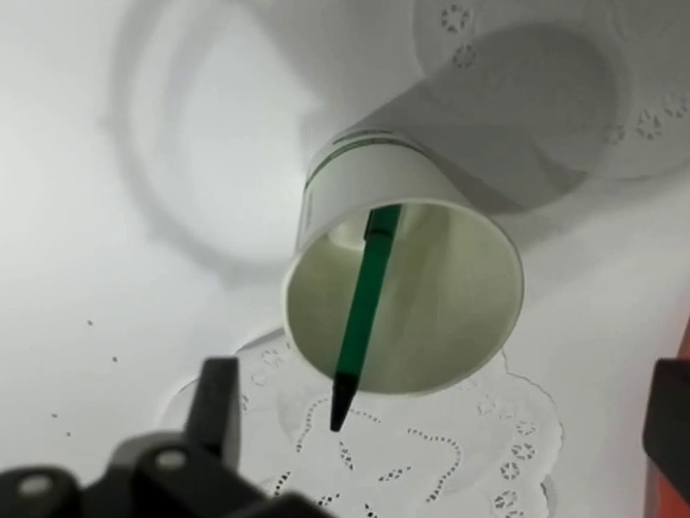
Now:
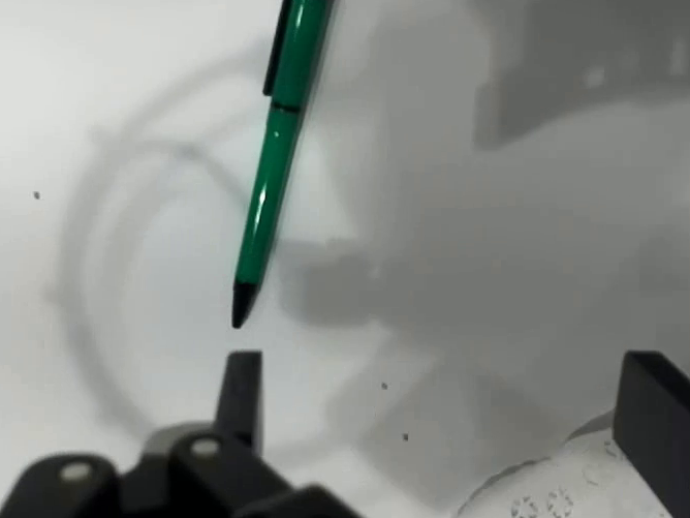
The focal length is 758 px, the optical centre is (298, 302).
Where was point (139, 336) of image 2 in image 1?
out of view
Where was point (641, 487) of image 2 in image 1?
[297, 385]
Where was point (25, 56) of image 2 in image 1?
out of view
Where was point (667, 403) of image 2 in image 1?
on the gripper
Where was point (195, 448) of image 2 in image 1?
on the gripper
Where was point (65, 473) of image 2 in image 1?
on the gripper
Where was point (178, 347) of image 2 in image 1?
out of view
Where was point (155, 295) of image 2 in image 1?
out of view
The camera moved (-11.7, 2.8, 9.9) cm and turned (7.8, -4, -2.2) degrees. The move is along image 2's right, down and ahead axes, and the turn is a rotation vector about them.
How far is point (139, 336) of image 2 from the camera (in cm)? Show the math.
In image 1: out of view, so can't triangulate
Depth by eye ≈ 29.4 cm
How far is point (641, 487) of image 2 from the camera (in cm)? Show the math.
In image 1: (297, 385)
Lens distortion: small
Corrected for the turn = (297, 385) rotated by (-7.8, 4, 2.2) degrees = (345, 493)
Shift in x = 345 - 641 = -296 px
Pixels from centre = 345 - 298 = 47 px
Depth = (focal length * move right - pixels from centre * move ahead) / shift = (758 * (-11.7) - 47 * 9.9) / (-296) = (-8868.6 - 465.3) / (-296) = -9333.9 / (-296) = 31.5 cm
